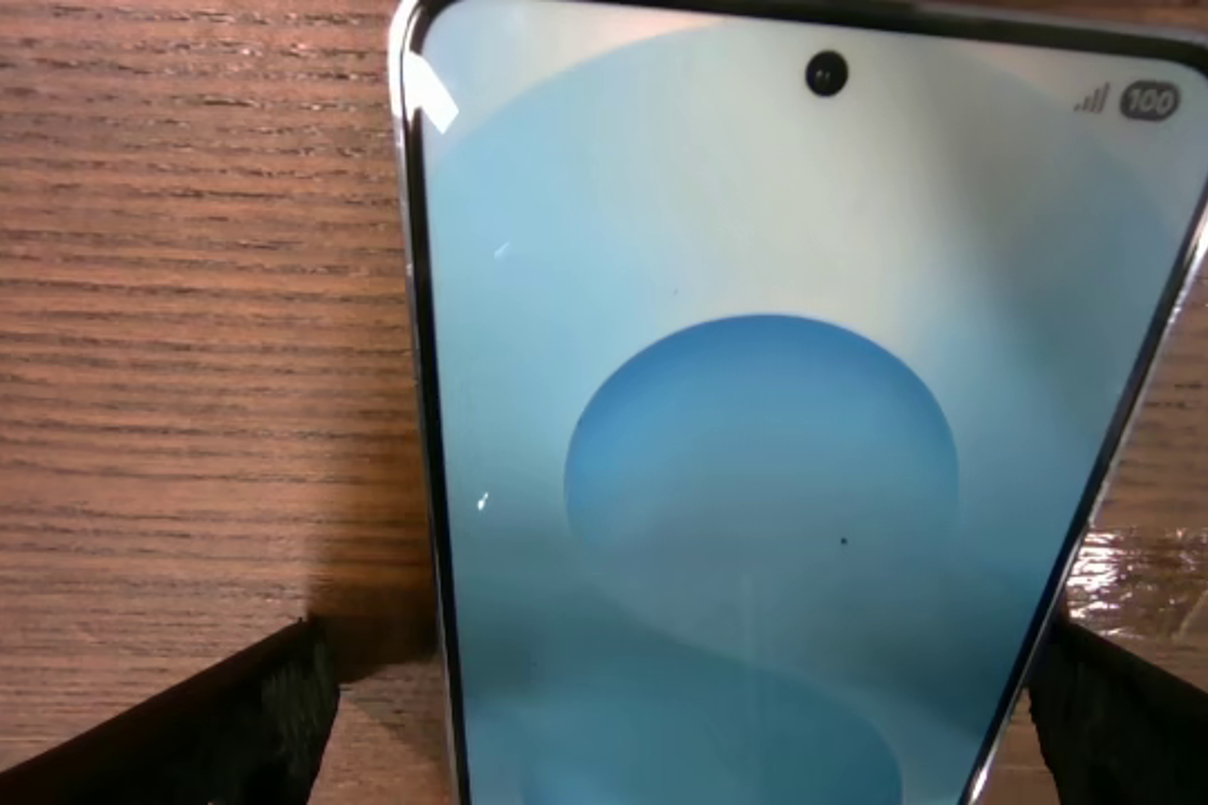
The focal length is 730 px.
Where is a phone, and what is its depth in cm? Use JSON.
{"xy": [813, 231], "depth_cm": 6.4}
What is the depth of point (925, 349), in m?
0.069
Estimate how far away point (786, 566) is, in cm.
8.1
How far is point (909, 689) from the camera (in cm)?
9.0
